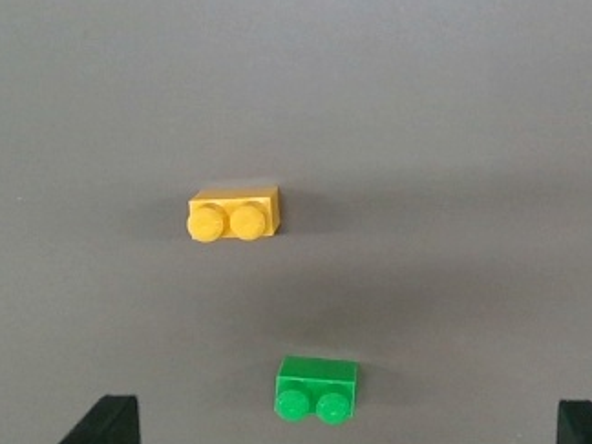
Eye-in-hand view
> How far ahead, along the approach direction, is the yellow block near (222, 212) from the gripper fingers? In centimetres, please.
About 37 centimetres
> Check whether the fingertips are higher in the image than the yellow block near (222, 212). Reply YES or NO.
NO
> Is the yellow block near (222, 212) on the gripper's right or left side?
Left
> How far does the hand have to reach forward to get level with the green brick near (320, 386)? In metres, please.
About 0.39 metres
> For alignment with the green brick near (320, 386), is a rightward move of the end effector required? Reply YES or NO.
NO
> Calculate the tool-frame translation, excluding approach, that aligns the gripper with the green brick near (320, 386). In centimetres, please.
5 centimetres to the left, 16 centimetres down
